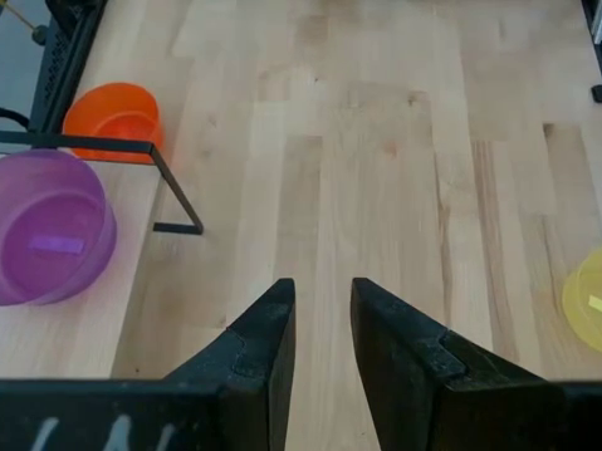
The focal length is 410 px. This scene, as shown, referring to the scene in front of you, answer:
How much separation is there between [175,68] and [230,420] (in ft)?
2.020

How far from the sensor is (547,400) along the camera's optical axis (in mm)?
39

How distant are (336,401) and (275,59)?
1.485 feet

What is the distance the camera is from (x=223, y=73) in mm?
571

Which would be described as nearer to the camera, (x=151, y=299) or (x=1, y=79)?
(x=151, y=299)

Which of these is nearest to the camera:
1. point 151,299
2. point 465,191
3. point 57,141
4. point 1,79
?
point 57,141

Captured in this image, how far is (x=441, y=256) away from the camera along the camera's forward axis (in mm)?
459

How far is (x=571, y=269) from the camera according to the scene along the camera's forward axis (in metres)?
0.452

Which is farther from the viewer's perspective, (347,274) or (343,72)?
(343,72)

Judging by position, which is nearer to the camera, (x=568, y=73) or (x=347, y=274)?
(x=347, y=274)

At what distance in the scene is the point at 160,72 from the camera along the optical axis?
57.3cm

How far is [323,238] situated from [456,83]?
0.291 meters

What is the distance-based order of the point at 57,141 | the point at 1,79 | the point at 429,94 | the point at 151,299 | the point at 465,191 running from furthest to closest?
the point at 1,79
the point at 429,94
the point at 465,191
the point at 151,299
the point at 57,141

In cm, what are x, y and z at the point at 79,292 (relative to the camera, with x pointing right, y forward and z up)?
(-16.7, 30.0, -5.0)

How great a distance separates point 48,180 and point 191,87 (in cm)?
29.2

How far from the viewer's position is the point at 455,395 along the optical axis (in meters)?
0.055

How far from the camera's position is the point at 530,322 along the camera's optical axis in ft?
1.410

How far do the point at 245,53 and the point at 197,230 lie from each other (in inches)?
11.14

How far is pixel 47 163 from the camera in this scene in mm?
312

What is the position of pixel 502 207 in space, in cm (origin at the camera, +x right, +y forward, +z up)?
(23.6, 48.3, 2.1)

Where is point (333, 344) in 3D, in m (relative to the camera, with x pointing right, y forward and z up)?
(0.033, 0.422, -0.124)

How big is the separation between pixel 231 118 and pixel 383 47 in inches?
9.58

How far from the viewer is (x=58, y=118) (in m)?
0.523
